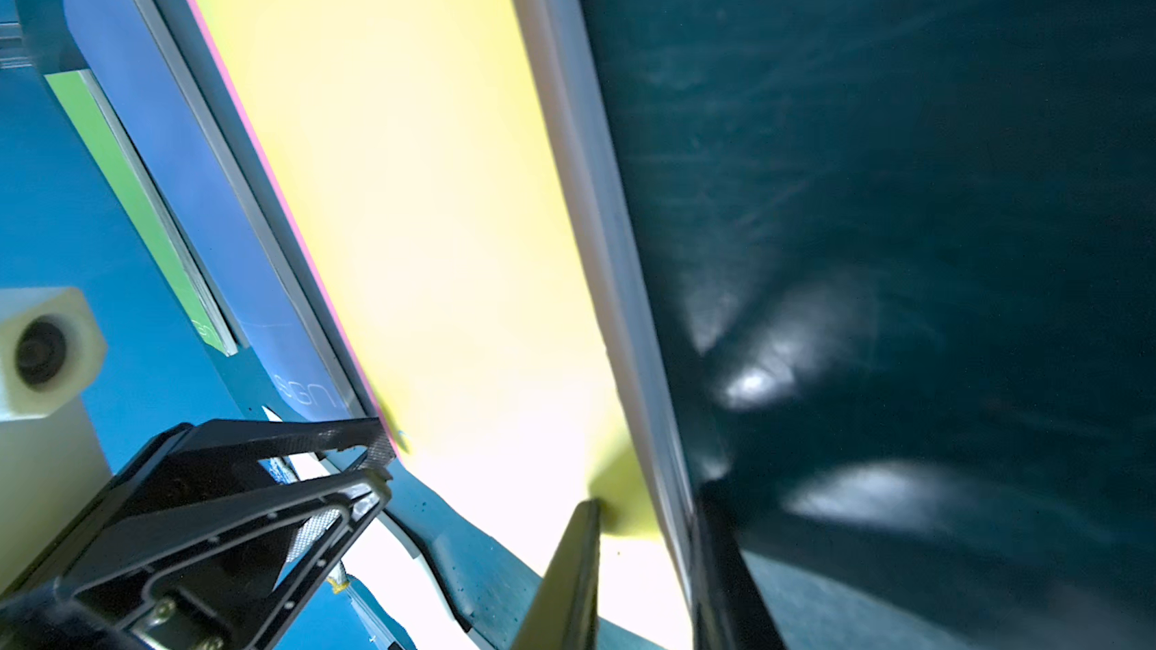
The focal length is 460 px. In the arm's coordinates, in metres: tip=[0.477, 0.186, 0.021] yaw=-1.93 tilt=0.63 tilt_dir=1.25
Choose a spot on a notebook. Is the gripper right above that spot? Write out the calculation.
Notebook: pixel (411, 170)
Going straight down, the gripper lands at: (641, 525)
Offset right in the image ≈ -0.049 m
Offset up in the image ≈ 0.066 m
Image right, in the arm's axes = (cos(yaw), sin(yaw)) = (cos(-1.93), sin(-1.93)) = (-0.352, -0.936)
Image up, in the arm's axes = (-sin(yaw), cos(yaw)) = (0.936, -0.352)
Move = offset right · image right + offset up · image up = -0.049 · (-0.352, -0.936) + 0.066 · (0.936, -0.352) = (0.079, 0.023) m
New position = tip + move = (0.477, 0.186) + (0.079, 0.023) = (0.556, 0.209) m
Length of the move = √(0.079² + 0.023²) = 0.082 m
Lined up (within 0.02 m)? 0.082 ≥ 0.02, so no
